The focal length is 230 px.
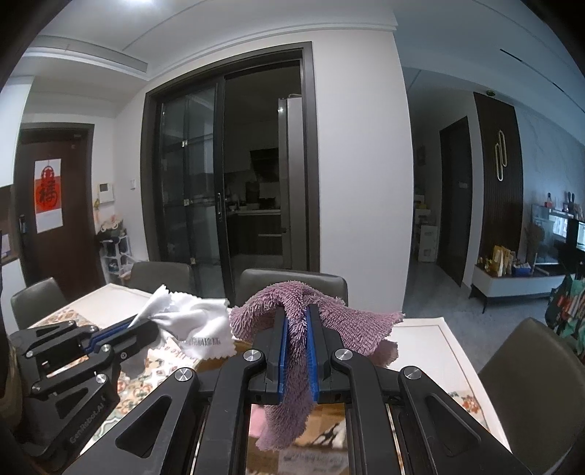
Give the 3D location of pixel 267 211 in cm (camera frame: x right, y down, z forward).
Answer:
(-43.0, -62.2, 341.1)

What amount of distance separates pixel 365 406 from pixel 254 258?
11.123 ft

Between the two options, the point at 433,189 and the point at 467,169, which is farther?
the point at 433,189

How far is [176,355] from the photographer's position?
1.490 feet

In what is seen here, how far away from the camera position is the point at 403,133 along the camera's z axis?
3.662 ft

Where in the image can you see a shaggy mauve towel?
[329,322]

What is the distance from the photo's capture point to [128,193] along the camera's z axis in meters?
1.66

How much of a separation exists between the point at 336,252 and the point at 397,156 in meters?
0.71

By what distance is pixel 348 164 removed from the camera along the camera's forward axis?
124.3 centimetres

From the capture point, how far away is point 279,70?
135.2 centimetres

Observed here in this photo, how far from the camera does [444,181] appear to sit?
2.70 metres

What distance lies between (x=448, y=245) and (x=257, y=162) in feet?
10.28

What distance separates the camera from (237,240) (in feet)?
11.81

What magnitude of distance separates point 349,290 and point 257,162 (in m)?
2.68

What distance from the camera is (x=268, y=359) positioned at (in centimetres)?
7.9

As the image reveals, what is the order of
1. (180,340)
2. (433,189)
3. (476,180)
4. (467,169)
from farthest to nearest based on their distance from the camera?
(433,189) → (467,169) → (476,180) → (180,340)

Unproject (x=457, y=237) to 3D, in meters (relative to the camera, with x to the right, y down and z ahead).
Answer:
(2.117, -0.187, 2.409)

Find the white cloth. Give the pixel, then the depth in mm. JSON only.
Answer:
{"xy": [197, 325], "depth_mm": 153}

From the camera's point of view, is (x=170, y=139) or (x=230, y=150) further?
(x=230, y=150)
